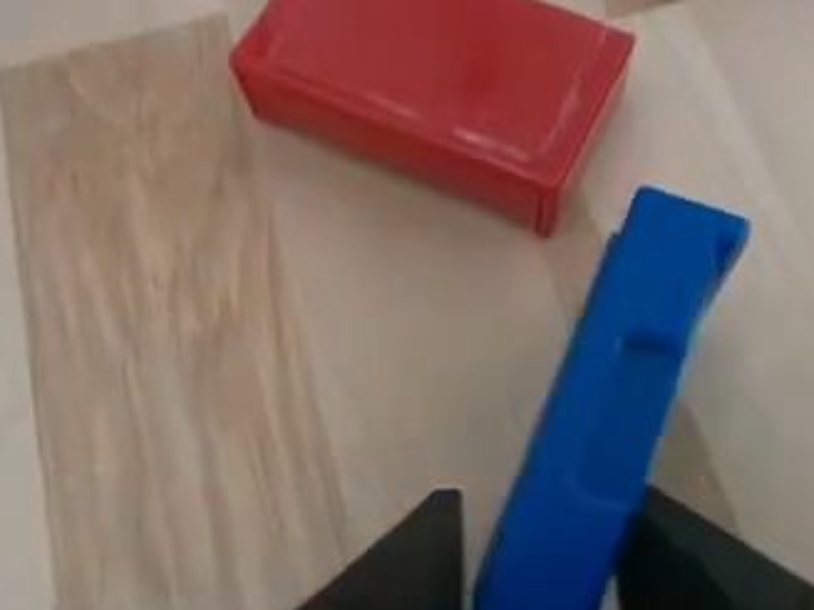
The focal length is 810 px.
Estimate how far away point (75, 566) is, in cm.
12.4
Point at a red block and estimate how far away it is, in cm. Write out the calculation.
Location: (398, 58)
Edges: (269, 3), (595, 138)
Apparent span = sqrt((595 - 269)^2 + (138 - 3)^2) = 353 px
Real span ≈ 6.2 cm
Distance = focal length * real span / apparent span = 810 * 6.2 / 353 = 14.2 cm
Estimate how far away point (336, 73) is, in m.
0.135
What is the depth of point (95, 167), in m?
0.149
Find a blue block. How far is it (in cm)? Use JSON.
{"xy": [673, 251], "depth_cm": 10.1}
